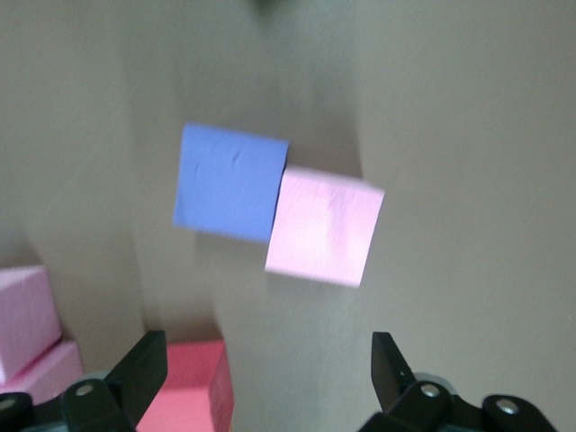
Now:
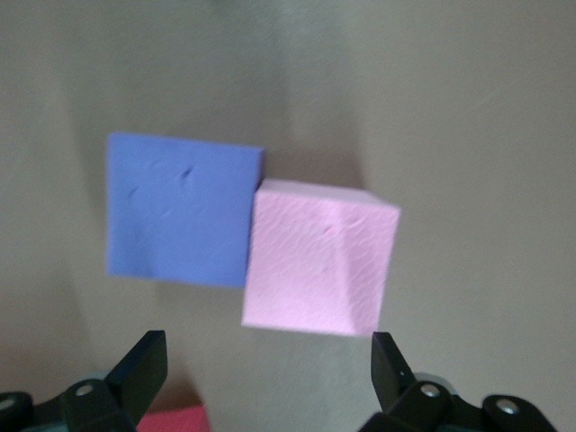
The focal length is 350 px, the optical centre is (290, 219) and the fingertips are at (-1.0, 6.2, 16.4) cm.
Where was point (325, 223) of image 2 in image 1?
[329, 201]
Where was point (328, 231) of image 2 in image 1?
[330, 207]
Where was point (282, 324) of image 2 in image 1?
[293, 271]
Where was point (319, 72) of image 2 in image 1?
[335, 84]
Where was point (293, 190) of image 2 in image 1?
[308, 175]
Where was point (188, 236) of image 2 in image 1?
[232, 202]
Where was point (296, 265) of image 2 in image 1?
[306, 230]
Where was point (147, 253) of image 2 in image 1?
[203, 212]
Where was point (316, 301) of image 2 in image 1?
[318, 257]
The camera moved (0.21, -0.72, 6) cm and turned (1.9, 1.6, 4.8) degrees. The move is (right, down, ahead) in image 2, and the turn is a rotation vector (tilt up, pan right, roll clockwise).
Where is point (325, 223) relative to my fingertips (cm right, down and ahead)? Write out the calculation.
In image 1: (329, 201)
Lens distortion: small
Corrected for the turn = (329, 201) rotated by (-1.9, -1.6, -4.8) degrees = (318, 210)
Shift in y = 210 − 223 = -13 px
Pixels from centre = 210 − 219 = -9 px
Depth = (focal length × move down − pixels from centre × move ahead) ÷ shift = (350 × (-0.72) − (-9) × 6) ÷ (-13) = (-252 − (-54)) ÷ (-13) = -198 ÷ (-13) = 15.2 cm
Right of the camera = (x − centre x) × depth ÷ focal length = (325 − 290) × 15.2 ÷ 350 = 1.5 cm
Down from the camera = (y − centre y) × depth ÷ focal length = (223 − 219) × 15.2 ÷ 350 = 0.2 cm
From the fingertips = (right, down, depth) − fingertips = (1.5, 0.2, 15.2) − (-1.0, 6.2, 16.4) = (2.5, -6.0, -1.2) cm
If I closed now, would that point be between the fingertips? no
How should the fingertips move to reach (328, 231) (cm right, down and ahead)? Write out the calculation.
In image 1: (330, 207)
Lens distortion: small
Corrected for the turn = (330, 207) rotated by (-1.9, -1.6, -4.8) degrees = (319, 216)
Shift in y = 216 − 231 = -15 px
Pixels from centre = 216 − 219 = -3 px
Depth = (focal length × move down − pixels from centre × move ahead) ÷ shift = (350 × (-0.72) − (-3) × 6) ÷ (-15) = (-252 − (-18)) ÷ (-15) = -234 ÷ (-15) = 15.6 cm
Right of the camera = (x − centre x) × depth ÷ focal length = (328 − 290) × 15.6 ÷ 350 = 1.7 cm
Down from the camera = (y − centre y) × depth ÷ focal length = (231 − 219) × 15.6 ÷ 350 = 0.5 cm
From the fingertips = (right, down, depth) − fingertips = (1.7, 0.5, 15.6) − (-1.0, 6.2, 16.4) = (2.7, -5.7, -0.8) cm
If I closed now, would that point be between the fingertips? no
